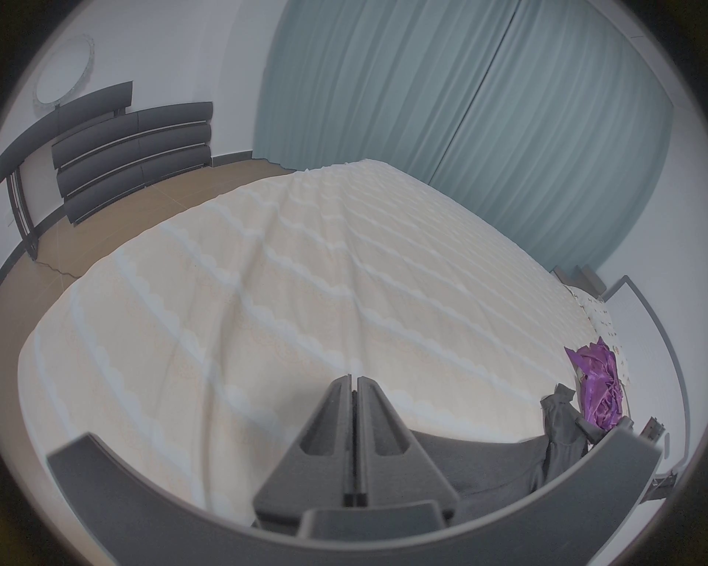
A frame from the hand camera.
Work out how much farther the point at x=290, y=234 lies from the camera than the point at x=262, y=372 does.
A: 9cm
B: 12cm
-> B: 12cm
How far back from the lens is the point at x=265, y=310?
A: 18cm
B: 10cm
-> A: 18cm
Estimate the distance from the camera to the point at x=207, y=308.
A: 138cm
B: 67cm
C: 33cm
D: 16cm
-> D: 16cm
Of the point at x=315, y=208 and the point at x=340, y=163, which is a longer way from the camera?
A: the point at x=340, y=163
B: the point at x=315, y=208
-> A: the point at x=340, y=163
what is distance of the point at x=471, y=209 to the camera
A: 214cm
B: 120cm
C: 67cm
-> B: 120cm
